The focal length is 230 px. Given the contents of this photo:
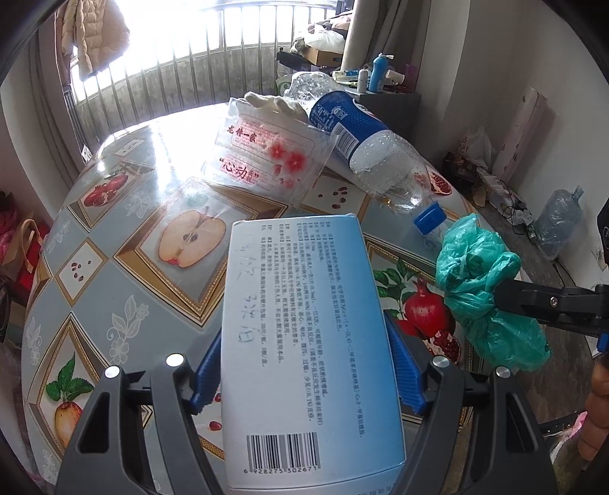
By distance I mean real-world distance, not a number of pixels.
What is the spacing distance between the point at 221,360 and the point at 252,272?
4.3 centimetres

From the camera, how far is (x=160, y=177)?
25.5cm

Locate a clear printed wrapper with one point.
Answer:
[267, 152]

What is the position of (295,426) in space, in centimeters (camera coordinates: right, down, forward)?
(-0.3, 6.1, 6.8)

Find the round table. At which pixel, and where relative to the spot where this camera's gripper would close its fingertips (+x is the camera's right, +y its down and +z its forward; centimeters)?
(114, 244), offset (-20.0, -4.8, 5.7)

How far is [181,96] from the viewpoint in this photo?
1493 mm

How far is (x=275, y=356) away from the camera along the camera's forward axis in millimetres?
85

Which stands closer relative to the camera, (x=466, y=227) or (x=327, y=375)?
(x=327, y=375)

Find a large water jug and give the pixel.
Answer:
(556, 221)

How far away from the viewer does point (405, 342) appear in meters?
0.09

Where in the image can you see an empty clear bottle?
(365, 149)

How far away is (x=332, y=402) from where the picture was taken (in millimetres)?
74

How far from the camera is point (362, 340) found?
8.9 cm

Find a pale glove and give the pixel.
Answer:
(274, 103)

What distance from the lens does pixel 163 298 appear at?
16.0cm

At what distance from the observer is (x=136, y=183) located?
0.820 ft

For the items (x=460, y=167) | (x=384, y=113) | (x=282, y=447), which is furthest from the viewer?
(x=460, y=167)

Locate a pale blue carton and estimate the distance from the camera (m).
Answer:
(305, 343), 0.089 m

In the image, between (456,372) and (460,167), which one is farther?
(460,167)

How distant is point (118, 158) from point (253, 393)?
459mm

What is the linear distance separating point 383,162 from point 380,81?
913mm

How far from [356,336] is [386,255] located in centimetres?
11.8

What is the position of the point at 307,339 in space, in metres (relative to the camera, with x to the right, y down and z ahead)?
(0.001, 0.033, 0.089)
